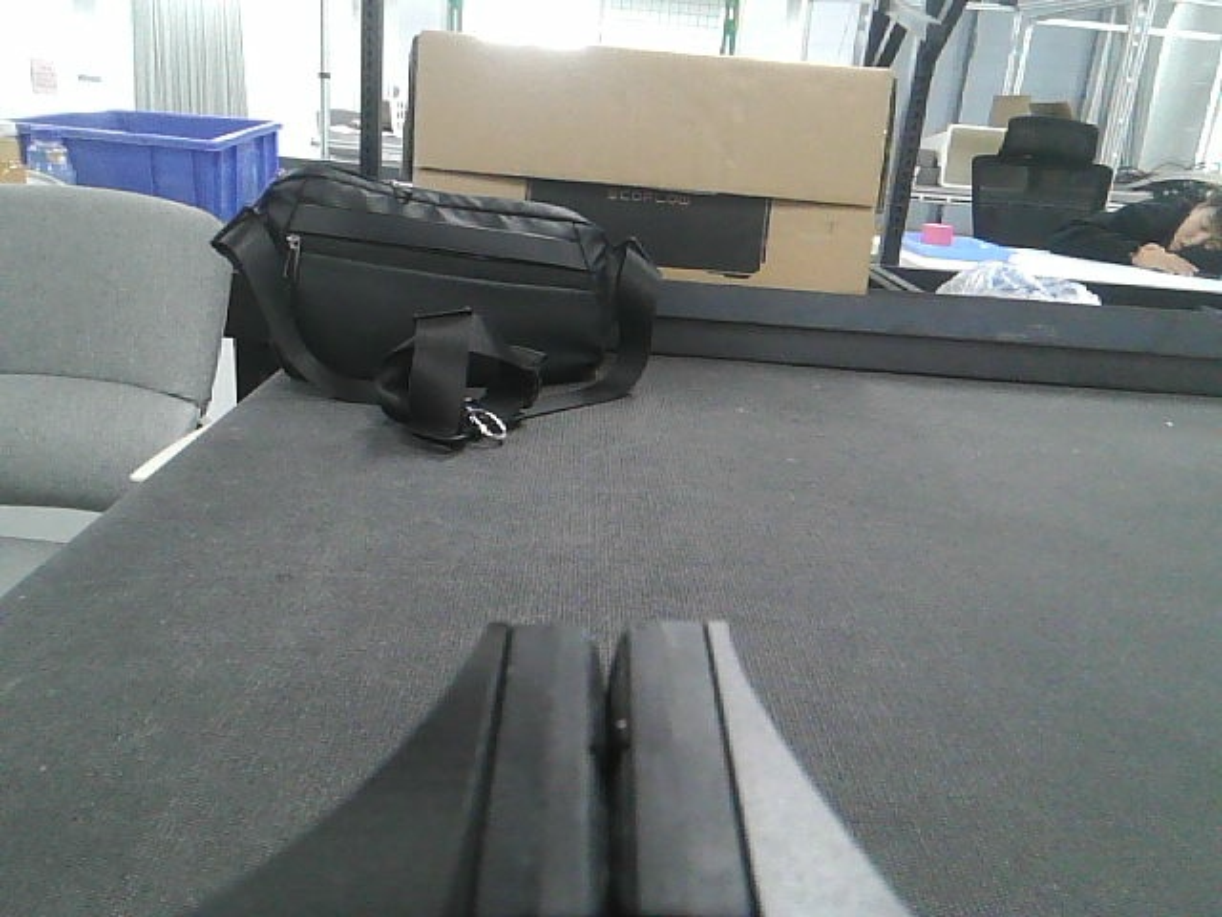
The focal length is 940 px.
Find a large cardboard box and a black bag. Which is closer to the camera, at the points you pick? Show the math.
Large cardboard box: at (736, 163), depth: about 89.1 cm
Black bag: at (405, 297), depth: about 75.0 cm
Depths: 75.0 < 89.1
Closer to the camera: black bag
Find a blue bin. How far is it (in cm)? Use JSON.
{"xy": [210, 163], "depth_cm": 141.2}
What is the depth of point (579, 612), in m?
0.45
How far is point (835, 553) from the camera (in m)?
0.53
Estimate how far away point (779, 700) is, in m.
0.40
